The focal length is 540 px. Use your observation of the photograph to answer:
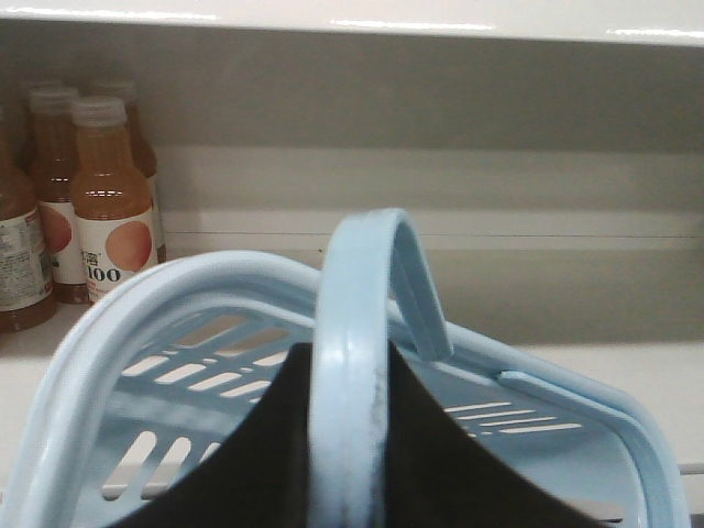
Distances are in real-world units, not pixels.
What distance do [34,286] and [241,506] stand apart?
480 millimetres

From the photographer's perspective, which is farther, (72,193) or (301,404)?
(72,193)

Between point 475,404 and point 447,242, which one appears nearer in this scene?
point 475,404

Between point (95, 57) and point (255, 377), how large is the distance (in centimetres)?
42.4

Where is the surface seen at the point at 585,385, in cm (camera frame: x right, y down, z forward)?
(10.0, 5.9, 22.5)

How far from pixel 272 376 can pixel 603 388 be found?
0.465 feet

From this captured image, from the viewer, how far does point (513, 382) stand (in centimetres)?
21.6

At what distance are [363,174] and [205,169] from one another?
17.6cm

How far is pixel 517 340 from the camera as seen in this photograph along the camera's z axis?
0.49m

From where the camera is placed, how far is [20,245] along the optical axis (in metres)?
0.44

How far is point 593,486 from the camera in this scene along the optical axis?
24.9 centimetres

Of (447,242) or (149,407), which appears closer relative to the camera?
(149,407)

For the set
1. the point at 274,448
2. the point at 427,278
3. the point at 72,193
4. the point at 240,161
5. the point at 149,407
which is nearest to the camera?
the point at 274,448

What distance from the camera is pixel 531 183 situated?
64.2 cm

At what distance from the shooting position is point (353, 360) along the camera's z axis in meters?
0.09

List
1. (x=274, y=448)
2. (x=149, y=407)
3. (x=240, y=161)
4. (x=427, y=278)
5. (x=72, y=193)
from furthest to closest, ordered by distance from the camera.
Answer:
(x=240, y=161)
(x=72, y=193)
(x=149, y=407)
(x=427, y=278)
(x=274, y=448)

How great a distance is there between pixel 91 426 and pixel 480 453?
8.6 cm

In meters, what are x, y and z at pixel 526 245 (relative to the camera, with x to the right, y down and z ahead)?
(0.229, 0.006, 0.674)

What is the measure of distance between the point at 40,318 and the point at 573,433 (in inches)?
17.41

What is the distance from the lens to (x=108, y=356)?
12.7 cm

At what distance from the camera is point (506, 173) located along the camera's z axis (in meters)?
0.63

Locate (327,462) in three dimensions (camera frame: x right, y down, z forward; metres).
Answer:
(-0.002, 0.033, 0.081)

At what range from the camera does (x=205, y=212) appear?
61.8 centimetres
